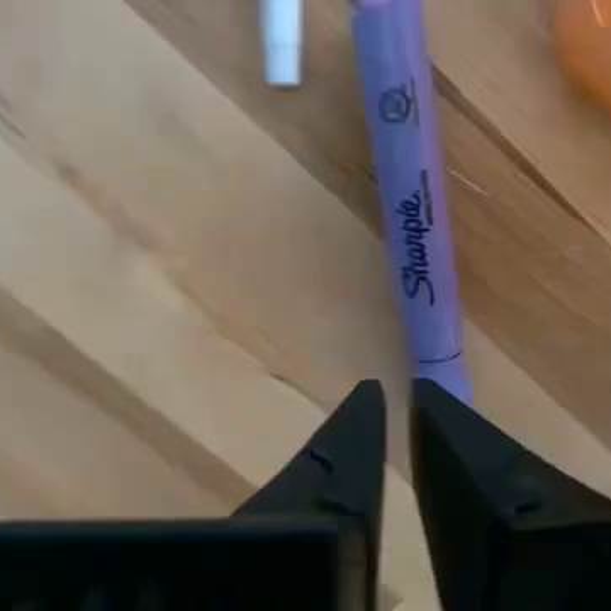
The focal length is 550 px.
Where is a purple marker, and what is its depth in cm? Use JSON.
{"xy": [399, 153], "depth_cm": 14.6}
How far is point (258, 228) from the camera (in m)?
0.164
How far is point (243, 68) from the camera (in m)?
0.152
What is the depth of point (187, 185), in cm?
16.1
